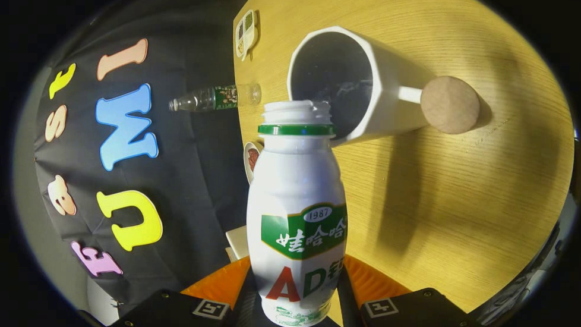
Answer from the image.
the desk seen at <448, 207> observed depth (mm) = 147
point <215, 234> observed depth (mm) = 757
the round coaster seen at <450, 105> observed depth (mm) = 50
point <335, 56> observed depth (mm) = 118
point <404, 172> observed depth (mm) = 192
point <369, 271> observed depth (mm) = 99
